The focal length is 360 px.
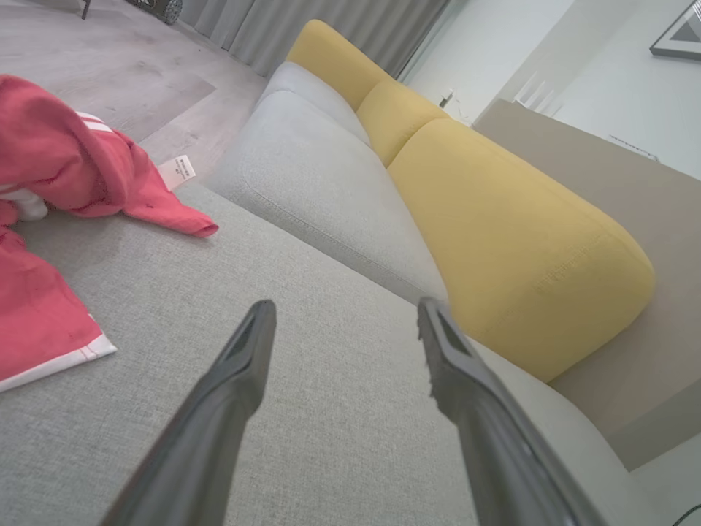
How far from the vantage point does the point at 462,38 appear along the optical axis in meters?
2.567

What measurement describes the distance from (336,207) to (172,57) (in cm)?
203.8

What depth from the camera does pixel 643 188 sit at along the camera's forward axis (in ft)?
3.155

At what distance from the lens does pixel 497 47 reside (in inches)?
81.46

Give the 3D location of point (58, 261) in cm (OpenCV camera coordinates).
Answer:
(-19.7, -0.1, 23.1)

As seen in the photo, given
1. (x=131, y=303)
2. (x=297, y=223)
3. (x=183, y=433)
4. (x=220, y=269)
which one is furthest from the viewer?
(x=297, y=223)

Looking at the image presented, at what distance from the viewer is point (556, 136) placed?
1338 mm

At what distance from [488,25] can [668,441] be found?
2473 millimetres

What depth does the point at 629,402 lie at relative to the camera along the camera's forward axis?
0.748 metres

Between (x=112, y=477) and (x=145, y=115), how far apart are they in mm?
1478

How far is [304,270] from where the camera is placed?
1.382 ft

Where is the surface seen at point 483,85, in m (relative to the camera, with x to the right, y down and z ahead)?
(0.727, -0.977, 1.990)

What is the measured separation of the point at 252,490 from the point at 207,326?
11.9 centimetres

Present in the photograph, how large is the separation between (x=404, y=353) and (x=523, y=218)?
0.588 meters

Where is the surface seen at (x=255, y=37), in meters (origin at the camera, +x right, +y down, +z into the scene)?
(-0.856, -2.028, 3.231)

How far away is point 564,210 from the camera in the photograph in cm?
78.2

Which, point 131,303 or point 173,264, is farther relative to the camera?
point 173,264

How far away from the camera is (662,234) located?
861 millimetres

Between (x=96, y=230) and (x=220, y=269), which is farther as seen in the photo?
(x=220, y=269)

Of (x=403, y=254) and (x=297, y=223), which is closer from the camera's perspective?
(x=297, y=223)

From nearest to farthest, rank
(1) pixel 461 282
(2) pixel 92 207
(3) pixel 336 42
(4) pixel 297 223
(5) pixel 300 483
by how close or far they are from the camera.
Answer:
1. (5) pixel 300 483
2. (2) pixel 92 207
3. (4) pixel 297 223
4. (1) pixel 461 282
5. (3) pixel 336 42

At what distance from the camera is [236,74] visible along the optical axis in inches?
109.16
